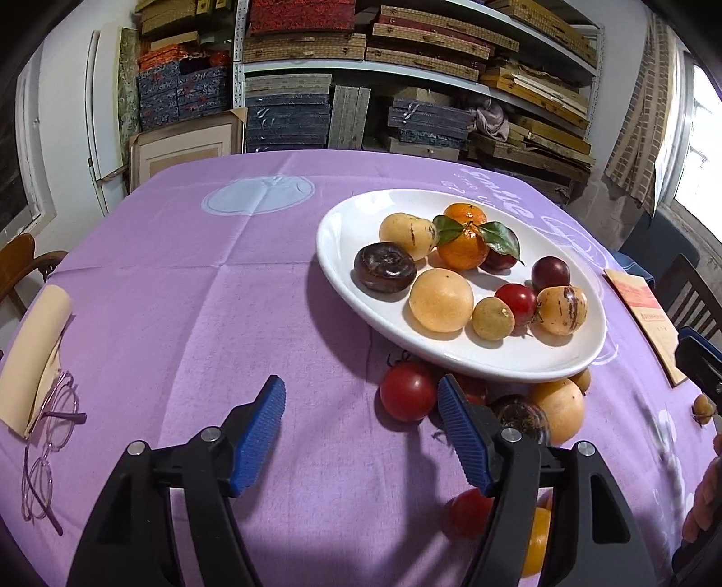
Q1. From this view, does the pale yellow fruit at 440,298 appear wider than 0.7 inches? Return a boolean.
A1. true

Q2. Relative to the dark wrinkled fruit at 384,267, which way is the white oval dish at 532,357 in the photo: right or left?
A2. right

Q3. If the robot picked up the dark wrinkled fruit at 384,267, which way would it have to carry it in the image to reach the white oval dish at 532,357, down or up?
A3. down

